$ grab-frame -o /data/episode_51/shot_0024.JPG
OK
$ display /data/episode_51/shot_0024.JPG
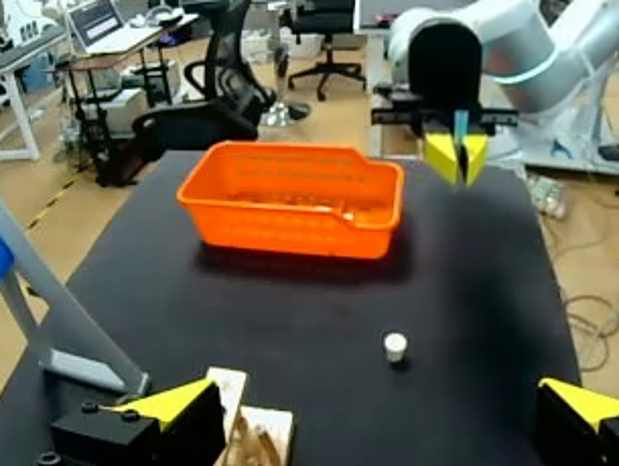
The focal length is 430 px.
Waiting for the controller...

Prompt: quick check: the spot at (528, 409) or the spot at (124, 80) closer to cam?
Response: spot at (528, 409)

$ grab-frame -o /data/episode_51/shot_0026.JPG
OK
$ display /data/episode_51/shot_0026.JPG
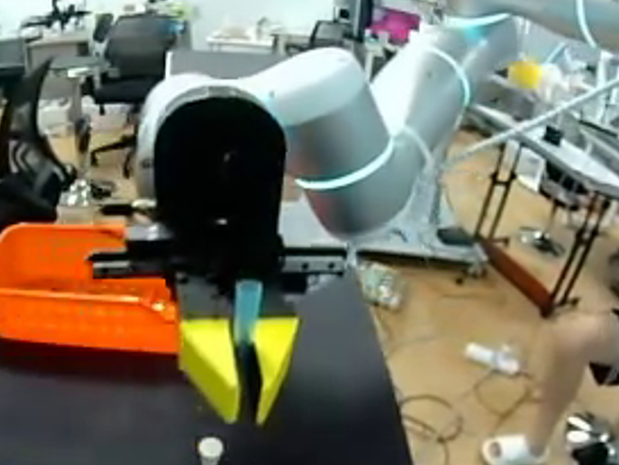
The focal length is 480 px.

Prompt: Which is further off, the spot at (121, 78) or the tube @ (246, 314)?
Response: spot at (121, 78)

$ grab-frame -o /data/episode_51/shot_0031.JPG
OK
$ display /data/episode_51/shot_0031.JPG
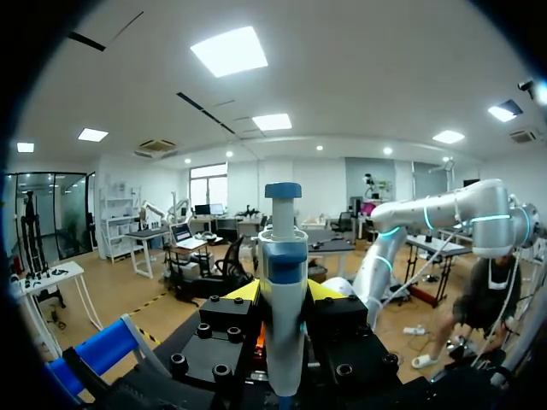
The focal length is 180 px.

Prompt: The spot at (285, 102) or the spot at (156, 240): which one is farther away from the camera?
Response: spot at (156, 240)

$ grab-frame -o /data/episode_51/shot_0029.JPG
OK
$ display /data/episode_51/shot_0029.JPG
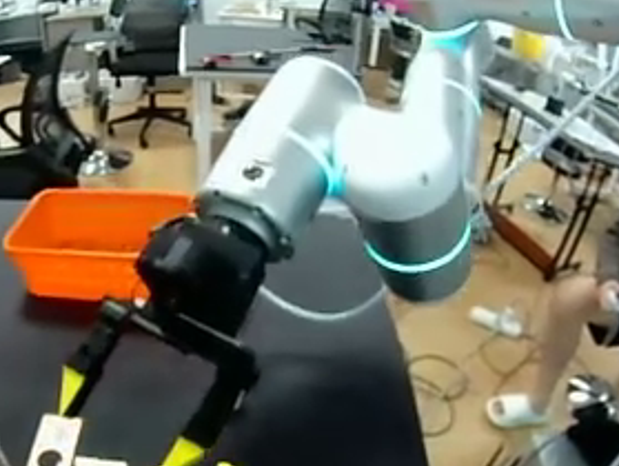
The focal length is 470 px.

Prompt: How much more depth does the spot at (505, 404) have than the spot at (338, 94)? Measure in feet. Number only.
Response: 3.3

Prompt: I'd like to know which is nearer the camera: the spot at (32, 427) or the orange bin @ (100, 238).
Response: spot at (32, 427)

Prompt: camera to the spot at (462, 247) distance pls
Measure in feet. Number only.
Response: 1.3

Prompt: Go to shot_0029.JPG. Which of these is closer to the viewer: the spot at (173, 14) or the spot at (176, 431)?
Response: spot at (176, 431)

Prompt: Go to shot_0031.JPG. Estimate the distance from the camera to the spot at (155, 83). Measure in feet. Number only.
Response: 4.1

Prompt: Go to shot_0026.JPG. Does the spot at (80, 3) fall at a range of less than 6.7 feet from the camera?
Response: No.

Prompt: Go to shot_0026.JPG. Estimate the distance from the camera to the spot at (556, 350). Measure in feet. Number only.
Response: 4.2

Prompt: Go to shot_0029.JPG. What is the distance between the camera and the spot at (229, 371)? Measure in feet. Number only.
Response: 1.0

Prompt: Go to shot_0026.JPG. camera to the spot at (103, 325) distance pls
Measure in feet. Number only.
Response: 1.6

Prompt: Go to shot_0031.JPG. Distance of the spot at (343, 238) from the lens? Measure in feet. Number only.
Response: 7.3

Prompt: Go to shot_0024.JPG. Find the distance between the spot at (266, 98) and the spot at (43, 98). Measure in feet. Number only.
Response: 11.1

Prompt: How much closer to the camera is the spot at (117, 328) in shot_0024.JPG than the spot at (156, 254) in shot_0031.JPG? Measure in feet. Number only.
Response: 10.1

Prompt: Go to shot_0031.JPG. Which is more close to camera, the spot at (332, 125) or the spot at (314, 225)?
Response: spot at (332, 125)

